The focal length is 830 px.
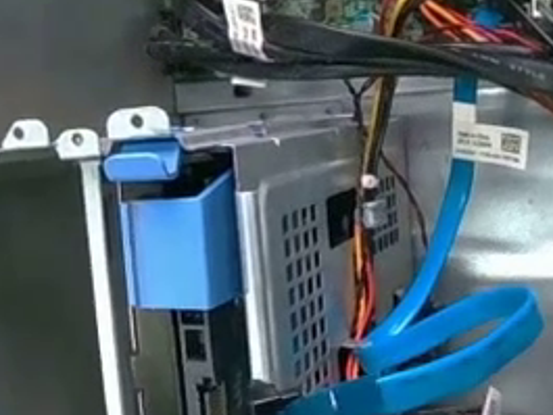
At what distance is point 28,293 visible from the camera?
9.98 inches

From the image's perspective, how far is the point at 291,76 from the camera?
0.847ft

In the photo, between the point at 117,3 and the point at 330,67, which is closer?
the point at 330,67

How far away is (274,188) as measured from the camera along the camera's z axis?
0.208 metres

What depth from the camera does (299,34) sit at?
24.2cm

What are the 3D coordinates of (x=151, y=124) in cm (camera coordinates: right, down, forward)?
(-2.9, -1.9, 18.8)

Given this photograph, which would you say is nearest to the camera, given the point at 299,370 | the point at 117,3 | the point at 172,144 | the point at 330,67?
the point at 172,144

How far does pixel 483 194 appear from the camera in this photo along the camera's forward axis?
1.044 feet

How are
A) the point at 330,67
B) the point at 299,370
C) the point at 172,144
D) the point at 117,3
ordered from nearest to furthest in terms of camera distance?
the point at 172,144, the point at 299,370, the point at 330,67, the point at 117,3

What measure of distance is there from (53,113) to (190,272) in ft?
0.349

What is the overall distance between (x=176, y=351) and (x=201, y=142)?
52 millimetres

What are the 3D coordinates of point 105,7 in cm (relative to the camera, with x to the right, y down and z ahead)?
(-6.4, -7.5, 30.4)

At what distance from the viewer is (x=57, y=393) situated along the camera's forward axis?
26.7 cm

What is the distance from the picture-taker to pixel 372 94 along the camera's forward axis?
26.6 centimetres

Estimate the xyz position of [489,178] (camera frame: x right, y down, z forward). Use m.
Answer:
(0.080, -0.011, 0.317)

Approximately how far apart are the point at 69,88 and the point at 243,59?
2.53 inches

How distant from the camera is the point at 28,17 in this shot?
0.851ft

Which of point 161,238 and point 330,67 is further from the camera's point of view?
point 330,67

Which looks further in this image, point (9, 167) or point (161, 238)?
point (9, 167)

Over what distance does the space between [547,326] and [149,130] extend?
193 millimetres

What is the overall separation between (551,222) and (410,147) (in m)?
0.060

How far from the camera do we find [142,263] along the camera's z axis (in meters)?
0.197

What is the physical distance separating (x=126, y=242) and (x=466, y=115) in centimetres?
11.8
